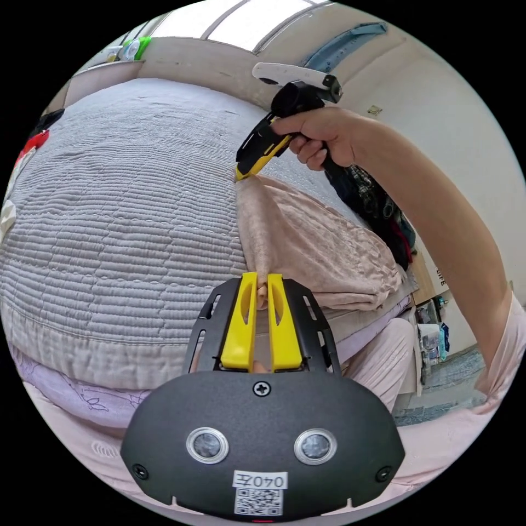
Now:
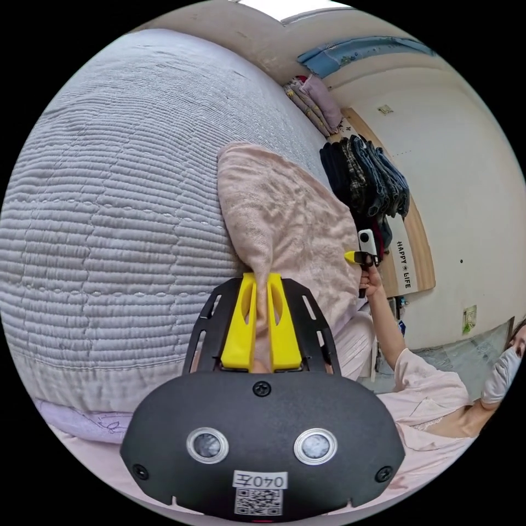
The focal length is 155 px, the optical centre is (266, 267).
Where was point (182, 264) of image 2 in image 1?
[174, 259]
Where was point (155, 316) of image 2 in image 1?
[147, 299]
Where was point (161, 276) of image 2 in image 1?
[156, 268]
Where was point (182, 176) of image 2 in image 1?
[179, 196]
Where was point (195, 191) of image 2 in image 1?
[189, 206]
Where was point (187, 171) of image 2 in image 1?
[183, 193]
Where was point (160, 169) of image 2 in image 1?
[161, 193]
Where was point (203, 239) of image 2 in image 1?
[192, 240]
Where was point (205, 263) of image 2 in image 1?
[195, 260]
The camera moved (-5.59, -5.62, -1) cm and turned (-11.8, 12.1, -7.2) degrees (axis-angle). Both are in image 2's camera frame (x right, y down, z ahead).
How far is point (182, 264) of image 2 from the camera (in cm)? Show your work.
Same point in image 1: (174, 259)
Lens distortion: too large to triangulate
Depth ≈ 15.1 cm
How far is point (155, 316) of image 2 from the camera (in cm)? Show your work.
Same point in image 1: (147, 299)
Lens distortion: too large to triangulate
Depth ≈ 12.2 cm
